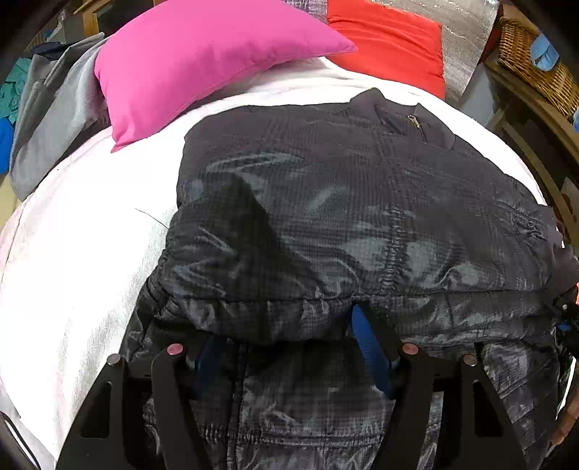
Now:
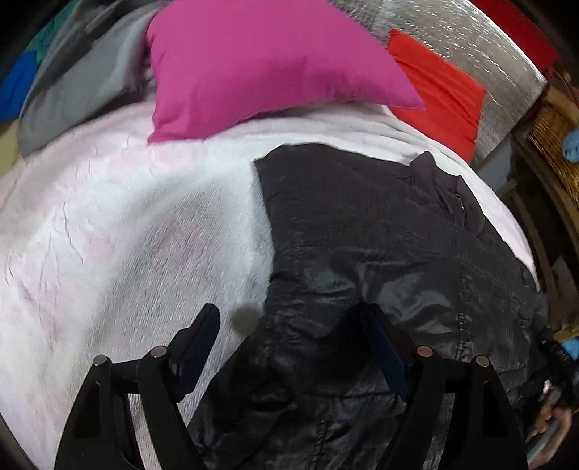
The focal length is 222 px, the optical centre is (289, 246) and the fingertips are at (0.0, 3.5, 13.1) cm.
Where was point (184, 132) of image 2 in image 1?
[133, 137]
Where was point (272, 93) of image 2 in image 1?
[194, 82]
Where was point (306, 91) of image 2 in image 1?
[221, 69]
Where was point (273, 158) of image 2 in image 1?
[195, 128]
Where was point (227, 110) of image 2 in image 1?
[161, 108]
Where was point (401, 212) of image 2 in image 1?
[307, 129]
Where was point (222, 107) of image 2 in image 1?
[157, 107]
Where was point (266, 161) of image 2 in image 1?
[190, 131]
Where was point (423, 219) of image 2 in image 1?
[338, 131]
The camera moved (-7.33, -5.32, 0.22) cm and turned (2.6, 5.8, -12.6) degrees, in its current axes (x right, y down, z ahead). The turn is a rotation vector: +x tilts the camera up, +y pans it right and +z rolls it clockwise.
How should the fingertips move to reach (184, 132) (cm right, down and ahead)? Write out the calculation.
Match in image 1: (133, 137)
Lens distortion: too large to triangulate
Estimated depth: about 19.1 cm
Right of the camera: about -10.9 cm
Down from the camera: about -12.0 cm
Offset = (right, down, depth) - fingertips = (-10.9, -12.0, 19.1) - (0.0, 3.5, 13.1) = (-10.9, -15.5, 6.0) cm
Would closing now pinch that exact spot? no
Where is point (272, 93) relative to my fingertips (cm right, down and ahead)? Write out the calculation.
Match in image 1: (194, 82)
Lens distortion: too large to triangulate
Estimated depth: about 19.7 cm
Right of the camera: about -1.8 cm
Down from the camera: about -16.5 cm
Offset = (right, down, depth) - fingertips = (-1.8, -16.5, 19.7) - (0.0, 3.5, 13.1) = (-1.8, -20.0, 6.6) cm
Would closing now pinch that exact spot? no
